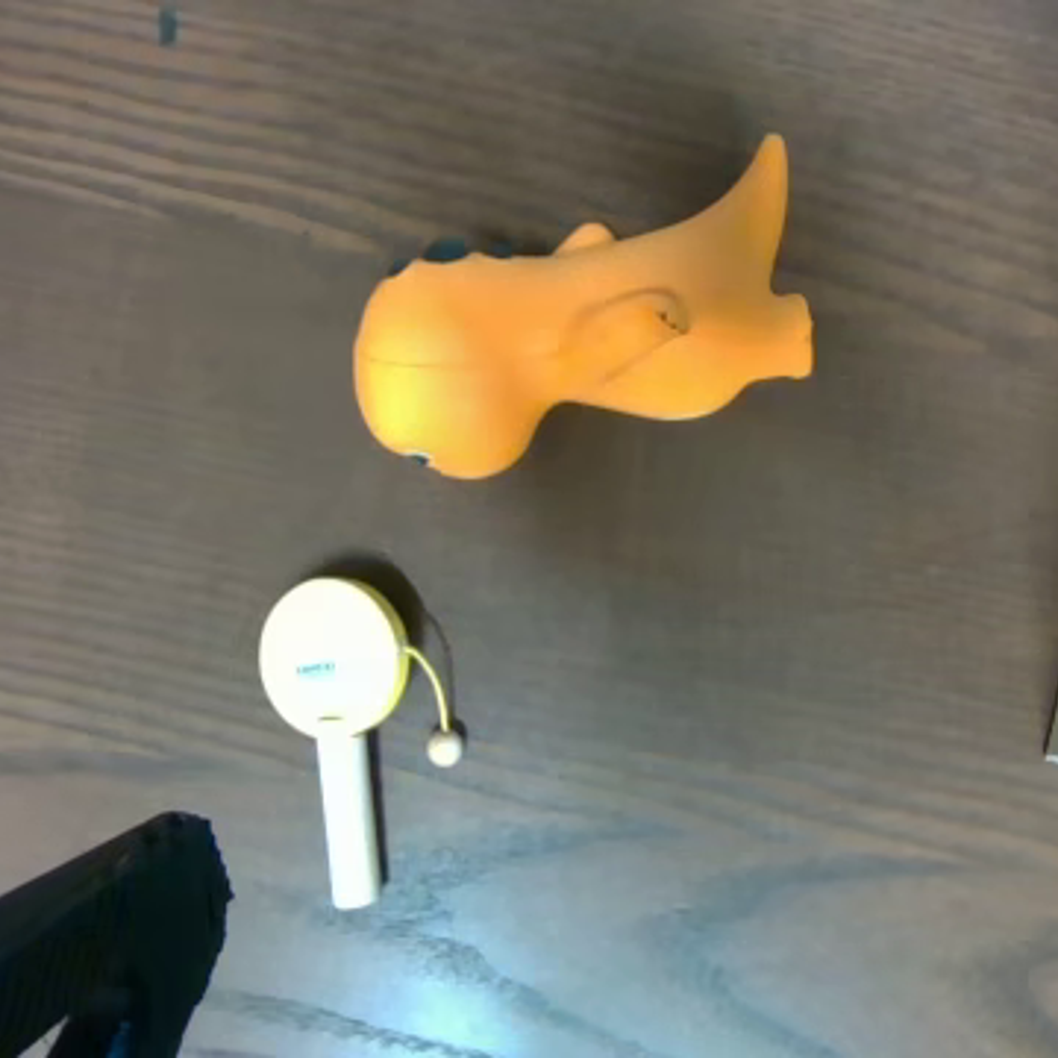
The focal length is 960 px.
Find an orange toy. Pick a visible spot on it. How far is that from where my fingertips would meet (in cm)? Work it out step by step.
Where the fingertips would meet: at (650, 868), depth ≈ 9.5 cm
Orange toy: at (642, 324), depth ≈ 26.0 cm
Forward = object depth - fingertip depth = 26.0 - 9.5 = 16.5 cm
Right of the fingertips ≈ -0.4 cm
Down from the fingertips ≈ -9.0 cm
Straight-line distance = √(forward² + right² + down²) = √(16.5² + (-0.4)² + (-9.0)²) = 18.8 cm
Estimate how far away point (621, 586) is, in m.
0.33
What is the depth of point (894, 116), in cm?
36.2
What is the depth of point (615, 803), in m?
0.32
